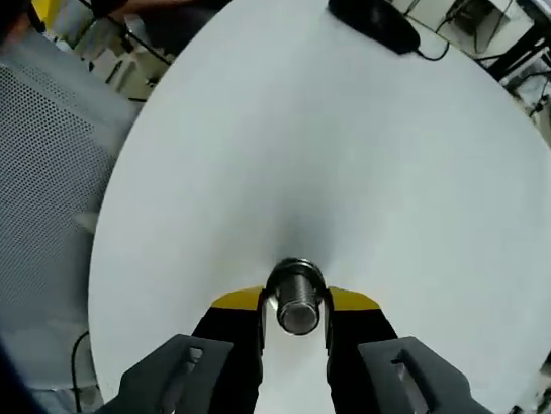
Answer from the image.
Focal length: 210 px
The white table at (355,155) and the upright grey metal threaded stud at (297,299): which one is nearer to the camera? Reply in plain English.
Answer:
Pretty sure it's the upright grey metal threaded stud.
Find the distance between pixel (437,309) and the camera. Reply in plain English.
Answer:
Estimated at 138 mm.
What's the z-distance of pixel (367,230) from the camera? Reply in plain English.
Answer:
I'd say 149 mm.
